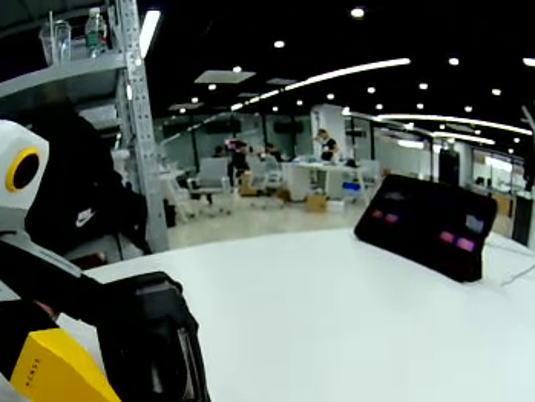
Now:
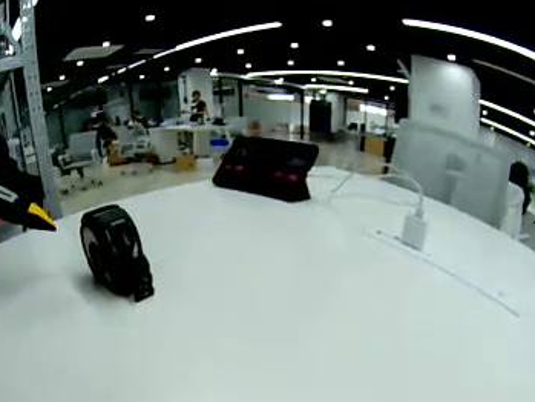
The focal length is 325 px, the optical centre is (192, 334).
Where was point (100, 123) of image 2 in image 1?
[233, 151]
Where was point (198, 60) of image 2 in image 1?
[330, 96]
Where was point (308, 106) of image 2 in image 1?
[438, 156]
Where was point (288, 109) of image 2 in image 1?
[418, 158]
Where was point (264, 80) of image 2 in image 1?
[395, 124]
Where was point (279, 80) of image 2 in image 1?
[409, 125]
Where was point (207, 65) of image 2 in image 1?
[339, 102]
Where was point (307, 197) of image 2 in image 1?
[478, 275]
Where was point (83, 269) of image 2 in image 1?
hidden
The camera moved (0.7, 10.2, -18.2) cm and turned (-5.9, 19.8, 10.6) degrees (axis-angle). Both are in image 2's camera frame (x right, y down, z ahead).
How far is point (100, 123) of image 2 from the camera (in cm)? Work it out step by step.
Same point in image 1: (233, 151)
Lens distortion: too large to triangulate
Estimated depth ≈ 471.9 cm
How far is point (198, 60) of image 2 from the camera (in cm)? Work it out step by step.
Same point in image 1: (330, 96)
Lens distortion: too large to triangulate
Estimated depth ≈ 440.2 cm
